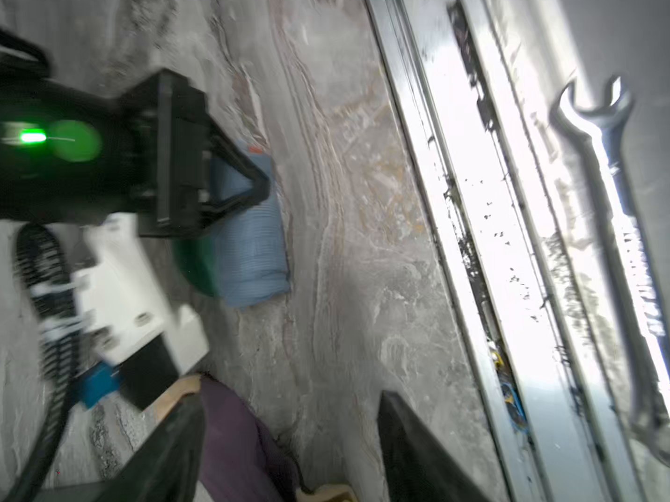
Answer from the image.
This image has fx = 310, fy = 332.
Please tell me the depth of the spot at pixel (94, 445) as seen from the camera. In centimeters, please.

Looks like 32.8 cm.

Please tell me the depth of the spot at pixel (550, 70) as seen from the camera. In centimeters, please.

Looks like 17.7 cm.

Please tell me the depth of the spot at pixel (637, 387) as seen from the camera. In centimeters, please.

Looks like 17.7 cm.

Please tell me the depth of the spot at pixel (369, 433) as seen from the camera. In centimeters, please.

Looks like 22.9 cm.

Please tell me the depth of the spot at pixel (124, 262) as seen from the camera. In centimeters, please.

Looks like 13.7 cm.

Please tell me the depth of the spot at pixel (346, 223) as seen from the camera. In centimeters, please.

Looks like 22.1 cm.

